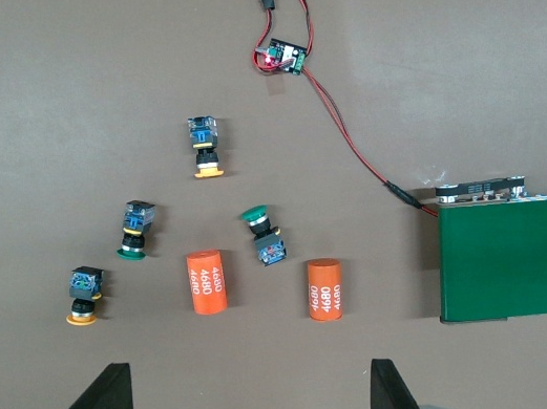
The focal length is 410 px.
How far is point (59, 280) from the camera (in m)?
0.597
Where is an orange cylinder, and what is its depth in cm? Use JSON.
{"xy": [205, 264], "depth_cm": 54.5}
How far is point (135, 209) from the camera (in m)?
0.545
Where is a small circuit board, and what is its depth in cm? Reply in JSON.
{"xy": [287, 52], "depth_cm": 52.7}
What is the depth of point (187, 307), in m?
0.600
